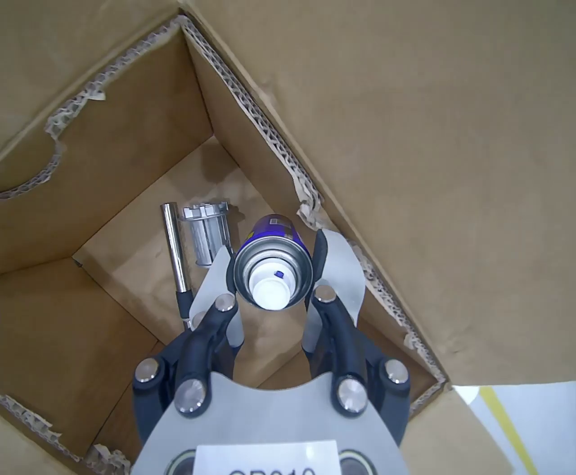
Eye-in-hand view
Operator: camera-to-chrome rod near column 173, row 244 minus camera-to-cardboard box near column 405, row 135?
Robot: Compared with the cardboard box near column 405, row 135, the chrome rod near column 173, row 244 is farther from the lens by 0.158 meters.
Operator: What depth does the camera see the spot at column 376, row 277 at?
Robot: The spot at column 376, row 277 sits 0.139 meters from the camera.
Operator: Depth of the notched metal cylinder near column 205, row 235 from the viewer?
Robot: In camera coordinates, the notched metal cylinder near column 205, row 235 has a depth of 0.219 meters.
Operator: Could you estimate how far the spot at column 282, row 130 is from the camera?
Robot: The camera sees the spot at column 282, row 130 at a depth of 0.112 meters.
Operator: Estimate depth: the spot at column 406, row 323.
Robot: From the viewpoint of this photo, the spot at column 406, row 323 is 0.149 meters away.
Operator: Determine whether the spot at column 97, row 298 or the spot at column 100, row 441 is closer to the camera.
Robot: Between the spot at column 97, row 298 and the spot at column 100, row 441, the one that comes first in depth is the spot at column 100, row 441.
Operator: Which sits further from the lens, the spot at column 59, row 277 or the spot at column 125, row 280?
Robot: Of the spot at column 125, row 280 and the spot at column 59, row 277, the one sitting further away is the spot at column 125, row 280.
